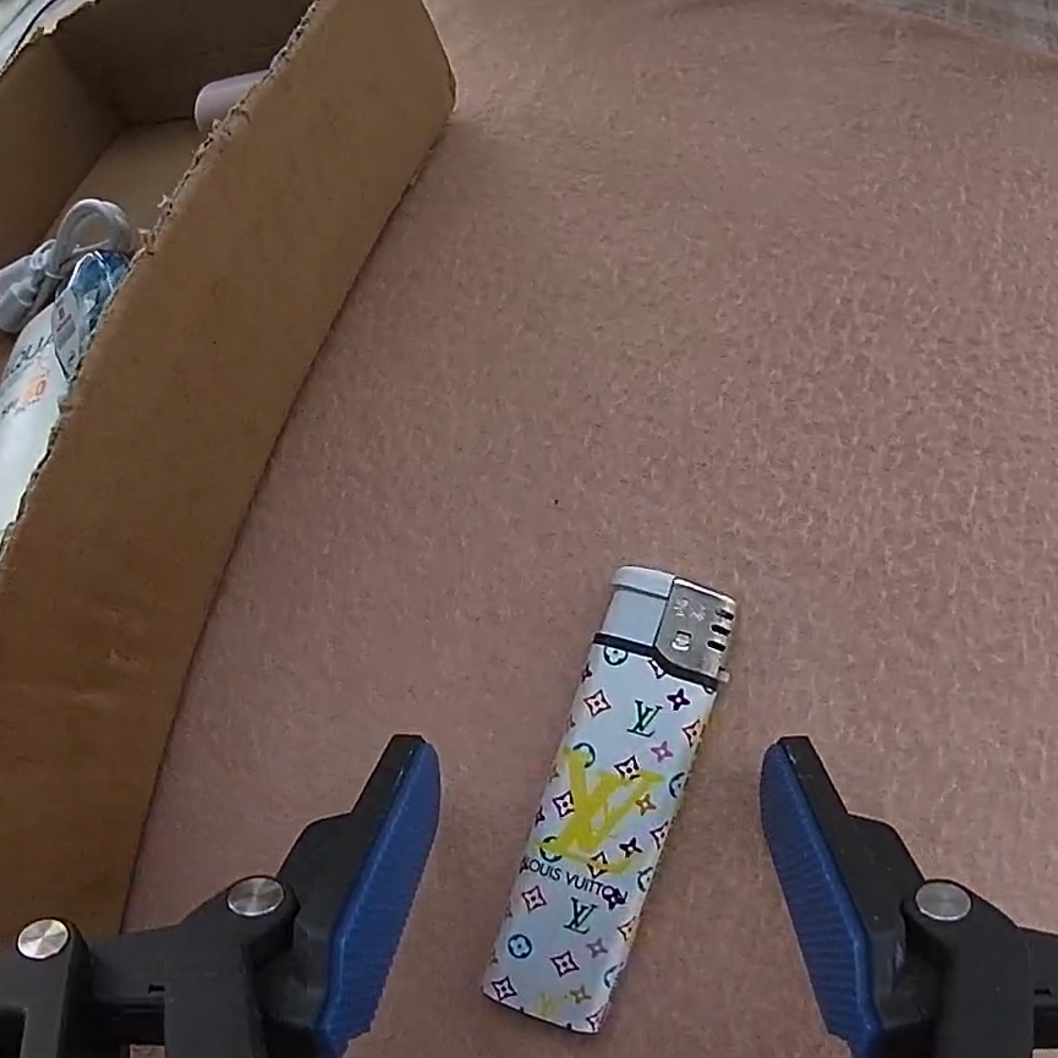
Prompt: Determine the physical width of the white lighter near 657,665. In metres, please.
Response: 0.022 metres

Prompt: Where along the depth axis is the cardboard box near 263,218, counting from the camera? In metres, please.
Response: 0.125 metres

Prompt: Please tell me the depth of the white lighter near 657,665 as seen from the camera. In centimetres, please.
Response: 12.6 centimetres

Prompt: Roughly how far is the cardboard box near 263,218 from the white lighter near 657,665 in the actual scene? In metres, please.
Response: 0.112 metres

